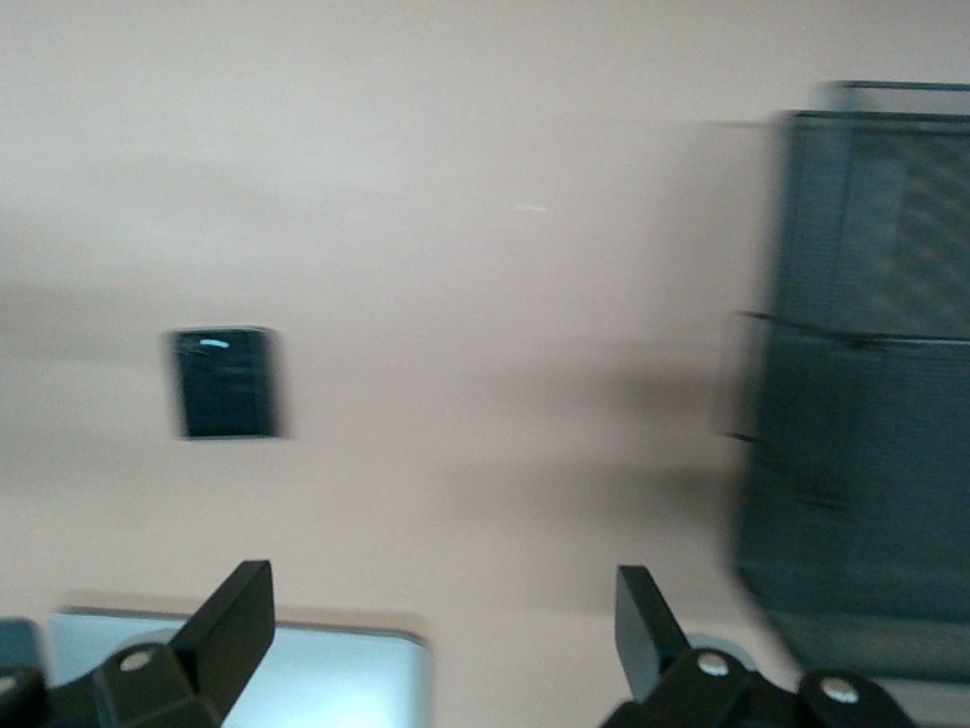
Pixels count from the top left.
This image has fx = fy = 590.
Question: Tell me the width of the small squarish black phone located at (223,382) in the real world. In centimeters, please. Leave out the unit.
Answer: 7.9

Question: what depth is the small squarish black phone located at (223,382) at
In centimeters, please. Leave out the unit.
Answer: 44.3

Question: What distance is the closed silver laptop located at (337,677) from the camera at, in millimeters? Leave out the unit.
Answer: 476

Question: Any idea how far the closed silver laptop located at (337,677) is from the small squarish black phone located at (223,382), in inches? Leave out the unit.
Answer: 10.1

